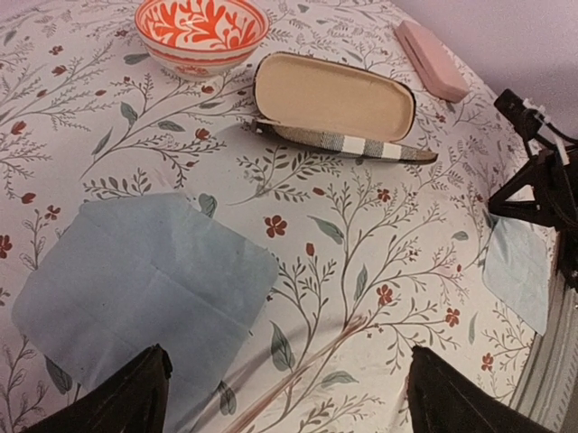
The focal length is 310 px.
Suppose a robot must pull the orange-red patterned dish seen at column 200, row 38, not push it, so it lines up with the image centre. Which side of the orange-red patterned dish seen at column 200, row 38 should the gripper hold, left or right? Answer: right
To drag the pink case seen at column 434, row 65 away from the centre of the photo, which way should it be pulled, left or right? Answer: right
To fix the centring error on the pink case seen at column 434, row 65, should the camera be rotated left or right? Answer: right
